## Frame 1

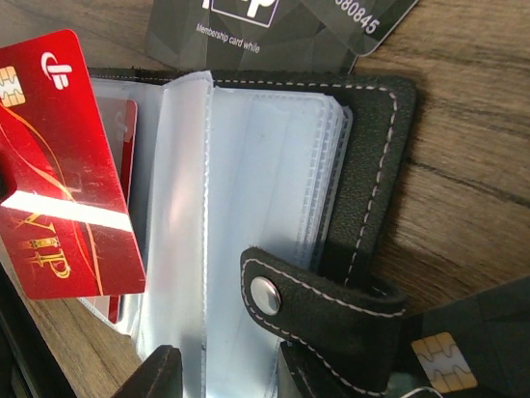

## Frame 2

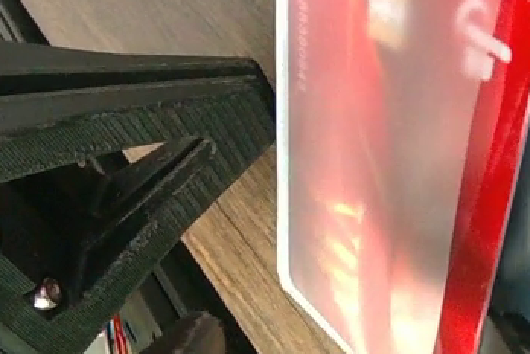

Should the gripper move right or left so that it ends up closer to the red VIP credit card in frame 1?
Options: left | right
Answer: left
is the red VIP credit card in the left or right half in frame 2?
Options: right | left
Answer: right
